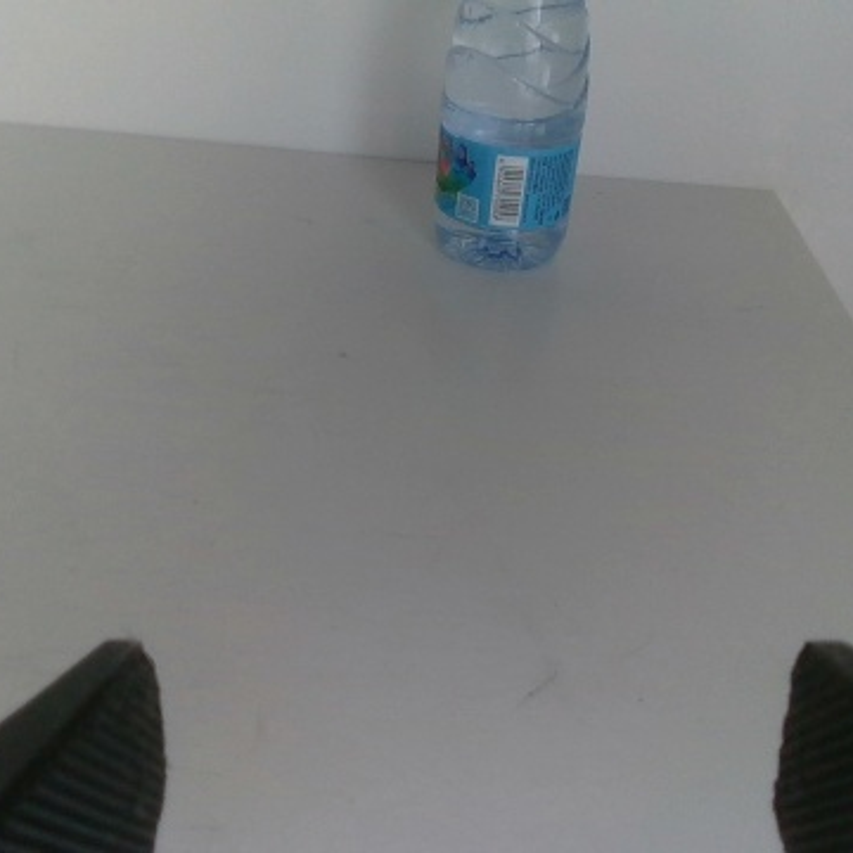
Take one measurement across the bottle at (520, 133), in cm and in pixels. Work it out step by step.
Actual span ≈ 6.3 cm
Edge pixels: (442, 128), (580, 138)
Apparent span = √((580 - 442)² + (138 - 128)²) = 138 px
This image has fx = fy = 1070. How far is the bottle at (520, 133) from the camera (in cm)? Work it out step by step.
Depth = focal length × actual span / apparent span = 1070 × 6.3 / 138 = 48.8 cm
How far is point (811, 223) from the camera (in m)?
0.655
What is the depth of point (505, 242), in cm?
50.5
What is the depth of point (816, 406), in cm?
45.4
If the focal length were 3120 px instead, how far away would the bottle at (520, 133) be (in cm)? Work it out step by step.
Depth = focal length × actual span / apparent span = 3120 × 6.3 / 138 = 142.4 cm
